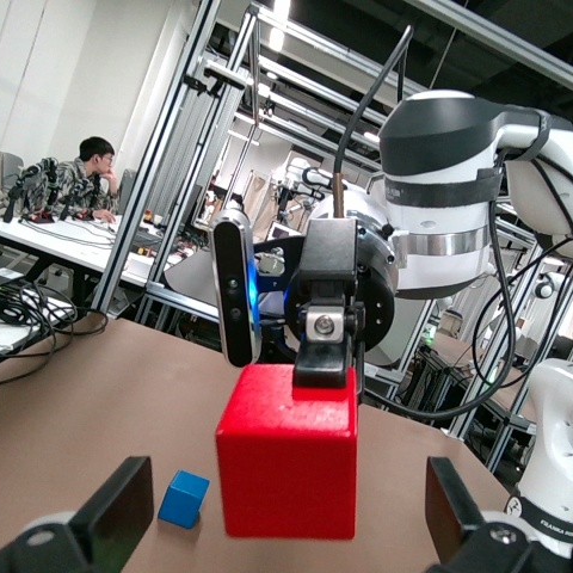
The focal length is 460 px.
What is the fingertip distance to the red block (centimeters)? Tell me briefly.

Right now, the red block is 1.2 centimeters from the gripper tips.

